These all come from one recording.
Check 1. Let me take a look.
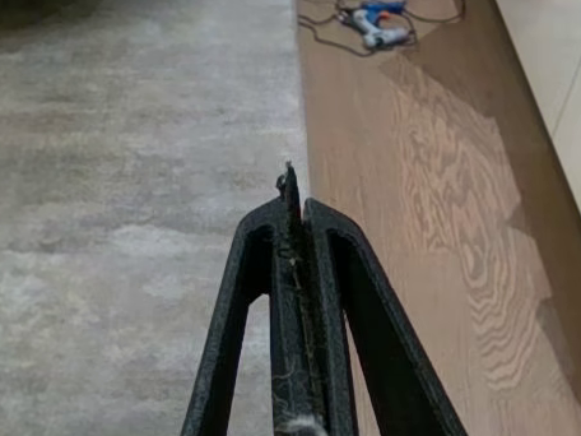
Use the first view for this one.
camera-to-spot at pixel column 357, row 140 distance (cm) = 174
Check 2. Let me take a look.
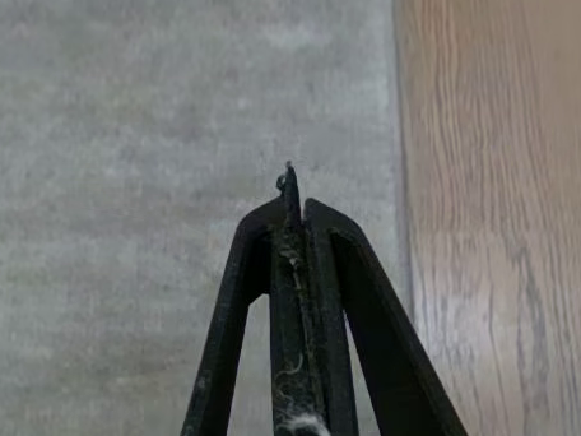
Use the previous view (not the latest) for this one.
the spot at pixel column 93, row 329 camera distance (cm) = 136
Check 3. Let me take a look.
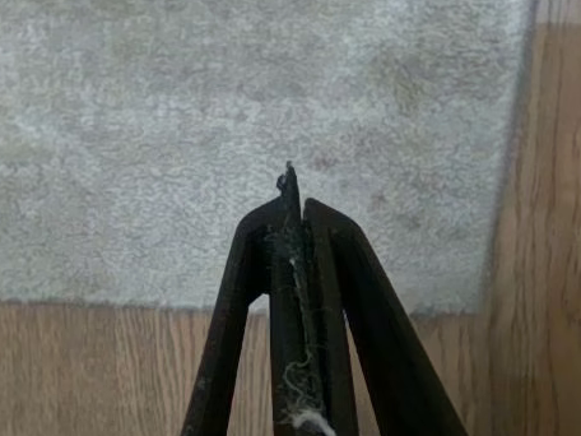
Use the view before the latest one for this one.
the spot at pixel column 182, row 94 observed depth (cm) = 80
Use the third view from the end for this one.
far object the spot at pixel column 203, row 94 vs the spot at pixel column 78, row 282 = spot at pixel column 203, row 94
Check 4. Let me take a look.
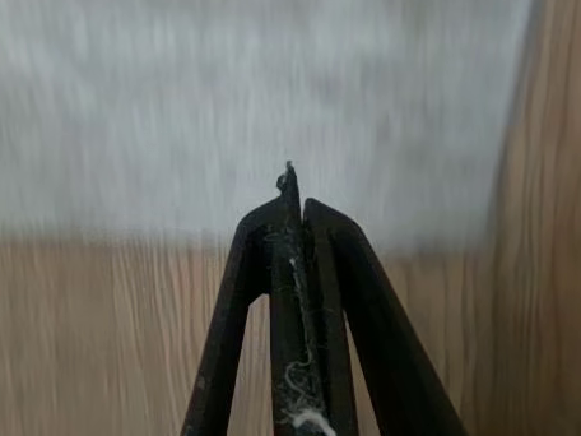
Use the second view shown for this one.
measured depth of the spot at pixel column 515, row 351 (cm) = 73
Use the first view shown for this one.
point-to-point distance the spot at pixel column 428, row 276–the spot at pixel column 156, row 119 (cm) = 67
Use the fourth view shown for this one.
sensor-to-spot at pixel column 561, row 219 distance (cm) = 51
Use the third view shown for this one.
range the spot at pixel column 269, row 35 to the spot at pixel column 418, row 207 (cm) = 13
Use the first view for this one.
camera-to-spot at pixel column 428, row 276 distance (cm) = 150
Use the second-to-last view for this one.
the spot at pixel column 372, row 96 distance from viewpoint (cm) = 47
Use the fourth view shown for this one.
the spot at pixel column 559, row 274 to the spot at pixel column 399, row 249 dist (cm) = 11
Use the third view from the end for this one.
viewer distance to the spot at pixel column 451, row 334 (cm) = 73
